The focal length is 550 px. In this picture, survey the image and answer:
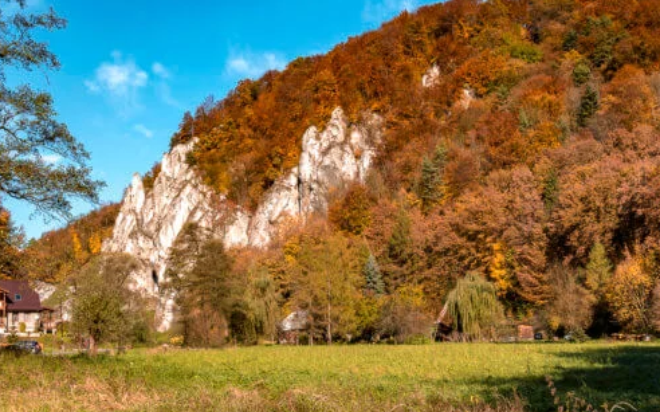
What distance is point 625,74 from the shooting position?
75.3 m

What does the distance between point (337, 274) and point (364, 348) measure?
41.5 feet

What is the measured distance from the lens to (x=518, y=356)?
25386mm

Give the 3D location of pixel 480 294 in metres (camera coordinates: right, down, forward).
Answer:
(11.82, 6.94, 43.46)

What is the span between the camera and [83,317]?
116 ft

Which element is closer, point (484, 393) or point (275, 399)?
point (275, 399)

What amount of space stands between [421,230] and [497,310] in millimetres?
19627

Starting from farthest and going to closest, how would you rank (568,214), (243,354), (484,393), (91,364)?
(568,214)
(243,354)
(91,364)
(484,393)

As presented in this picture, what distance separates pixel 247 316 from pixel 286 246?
2529 cm

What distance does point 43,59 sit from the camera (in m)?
13.4

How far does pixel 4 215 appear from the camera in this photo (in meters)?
19.3

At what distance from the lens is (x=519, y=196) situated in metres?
54.1

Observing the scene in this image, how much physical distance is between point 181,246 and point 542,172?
36919 mm

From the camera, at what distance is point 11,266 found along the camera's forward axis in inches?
513

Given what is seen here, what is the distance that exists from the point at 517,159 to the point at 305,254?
1225 inches

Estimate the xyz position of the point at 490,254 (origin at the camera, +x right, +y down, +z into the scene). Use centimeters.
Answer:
(1558, 470, 5391)

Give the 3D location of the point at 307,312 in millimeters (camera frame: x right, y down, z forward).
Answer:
(-2080, 9990, 52232)

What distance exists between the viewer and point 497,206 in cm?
5523

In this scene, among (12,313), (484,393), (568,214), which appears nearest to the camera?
(484,393)

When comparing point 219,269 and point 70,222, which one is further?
point 219,269

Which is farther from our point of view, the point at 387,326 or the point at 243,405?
the point at 387,326

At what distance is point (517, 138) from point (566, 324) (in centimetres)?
3475

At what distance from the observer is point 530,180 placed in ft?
184
